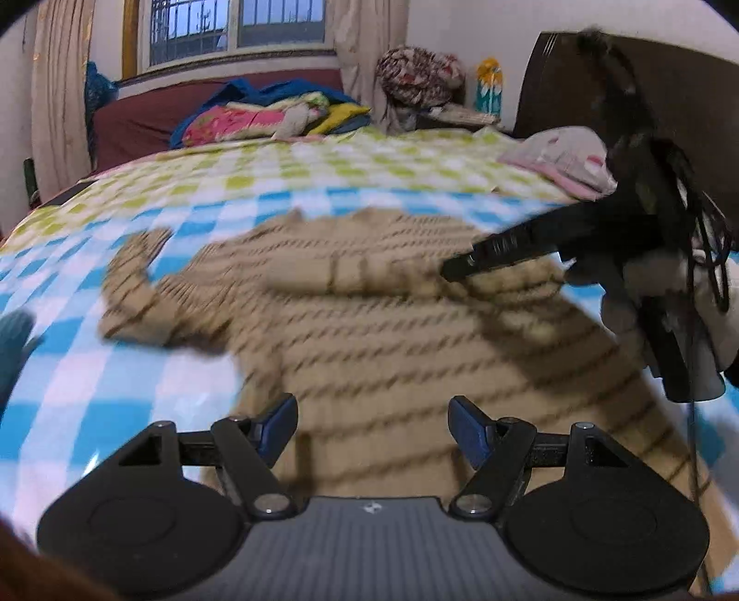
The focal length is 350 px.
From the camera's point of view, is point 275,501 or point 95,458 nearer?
point 275,501

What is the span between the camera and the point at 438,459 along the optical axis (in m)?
0.171

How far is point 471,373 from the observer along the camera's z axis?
22.1 cm

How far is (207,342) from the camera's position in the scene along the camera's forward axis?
23.9 centimetres

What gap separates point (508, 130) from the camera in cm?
136.5

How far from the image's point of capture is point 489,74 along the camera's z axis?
1.453 meters

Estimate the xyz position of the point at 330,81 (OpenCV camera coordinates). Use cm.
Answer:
(-24.3, -142.6, 167.9)

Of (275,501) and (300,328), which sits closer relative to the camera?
(275,501)

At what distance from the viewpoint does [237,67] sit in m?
1.554

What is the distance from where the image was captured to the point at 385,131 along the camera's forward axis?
5.813 feet

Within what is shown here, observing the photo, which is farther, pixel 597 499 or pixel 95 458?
pixel 95 458

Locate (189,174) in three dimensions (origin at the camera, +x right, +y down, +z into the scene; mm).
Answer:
(-424, -340, 669)

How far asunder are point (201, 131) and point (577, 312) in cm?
181.8

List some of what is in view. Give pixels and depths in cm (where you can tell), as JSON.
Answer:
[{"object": "teal cloth", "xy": [14, 342]}, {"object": "dark headboard", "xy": [647, 93]}, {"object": "checkered bed sheet", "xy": [139, 361], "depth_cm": 21.4}, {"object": "small tan knitted sweater", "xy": [370, 324], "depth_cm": 25.3}]

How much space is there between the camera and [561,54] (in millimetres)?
944

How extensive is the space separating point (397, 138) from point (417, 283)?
3.077 ft

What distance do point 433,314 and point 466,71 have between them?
2.130 meters

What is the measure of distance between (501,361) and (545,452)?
147mm
